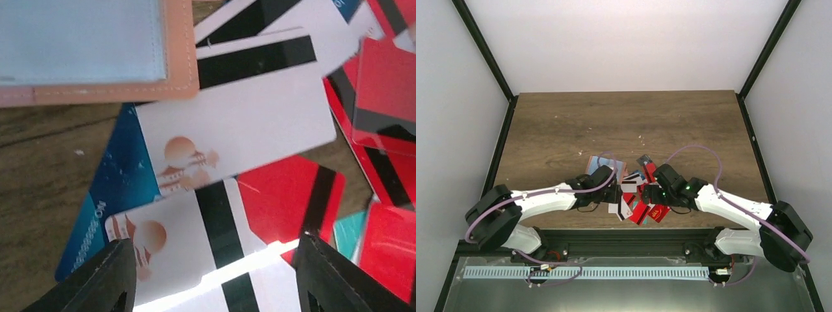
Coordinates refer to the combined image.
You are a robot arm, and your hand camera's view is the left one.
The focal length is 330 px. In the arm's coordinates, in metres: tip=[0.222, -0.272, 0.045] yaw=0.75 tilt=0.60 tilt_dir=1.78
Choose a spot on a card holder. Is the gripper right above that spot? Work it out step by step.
Card holder: pixel (71, 19)
Spot straight below the gripper: (185, 232)
Gap right in the picture ≈ -0.043 m
Gap up in the picture ≈ 0.077 m
Picture right, in the arm's axes = (cos(yaw), sin(yaw)) = (cos(0.75), sin(0.75)) = (0.732, 0.682)
Picture up, in the arm's axes = (-sin(yaw), cos(yaw)) = (-0.682, 0.732)
Move = gap right × picture right + gap up × picture up = -0.043 × (0.732, 0.682) + 0.077 × (-0.682, 0.732) = (-0.084, 0.027) m
Target = tip + move = (0.222, -0.272) + (-0.084, 0.027) = (0.138, -0.245) m
Length of the move = √((-0.084)² + 0.027²) = 0.088 m
Lined up (within 0.02 m)? 0.088 ≥ 0.02, so no
